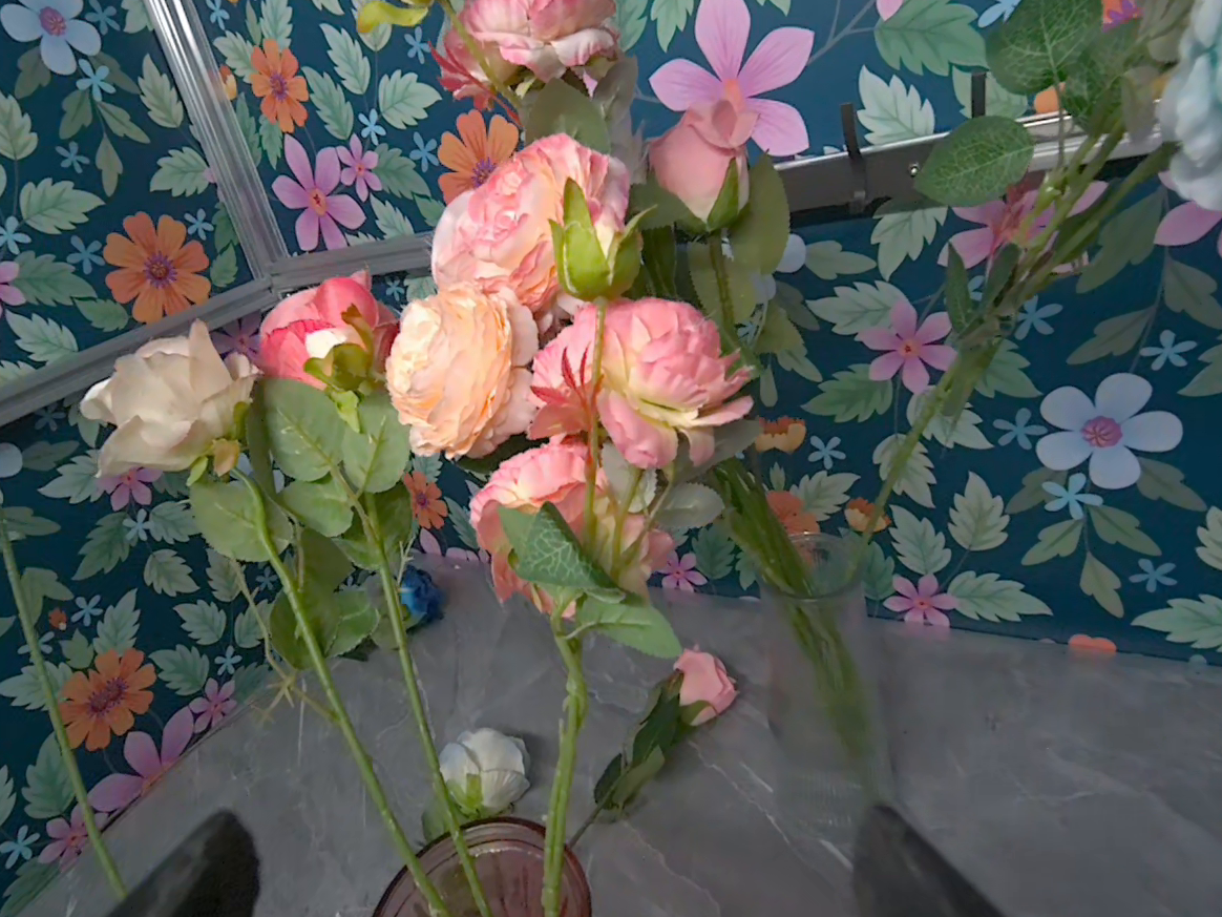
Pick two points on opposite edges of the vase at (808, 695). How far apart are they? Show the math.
True size ≈ 7.1 cm
Edges: (770, 698), (879, 690)
Size in pixels = √((879 - 770)² + (698 - 690)²) = 109 px
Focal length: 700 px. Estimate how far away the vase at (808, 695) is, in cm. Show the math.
Distance from the camera = focal length × true size / size in pixels = 700 × 7.1 / 109 = 45.6 cm
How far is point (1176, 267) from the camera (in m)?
0.474
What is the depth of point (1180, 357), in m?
0.494
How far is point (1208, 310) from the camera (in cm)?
47.6
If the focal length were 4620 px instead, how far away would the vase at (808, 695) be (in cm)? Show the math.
Distance from the camera = focal length × true size / size in pixels = 4620 × 7.1 / 109 = 300.9 cm
